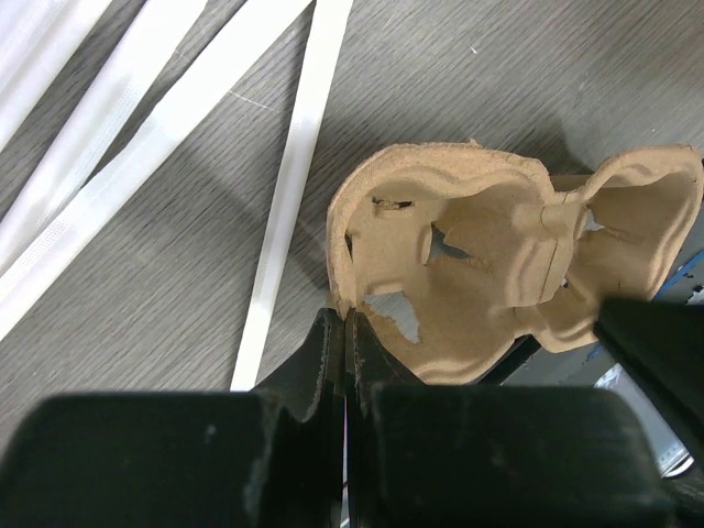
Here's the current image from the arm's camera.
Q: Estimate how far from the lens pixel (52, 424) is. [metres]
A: About 0.033 metres from the camera.
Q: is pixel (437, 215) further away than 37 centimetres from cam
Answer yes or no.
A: No
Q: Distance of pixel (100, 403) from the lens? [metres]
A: Around 0.034 metres.
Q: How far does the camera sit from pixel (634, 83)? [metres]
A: That's 0.219 metres.
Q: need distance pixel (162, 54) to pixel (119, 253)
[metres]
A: approx 0.068 metres
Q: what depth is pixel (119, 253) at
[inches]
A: Somewhere near 5.9 inches.
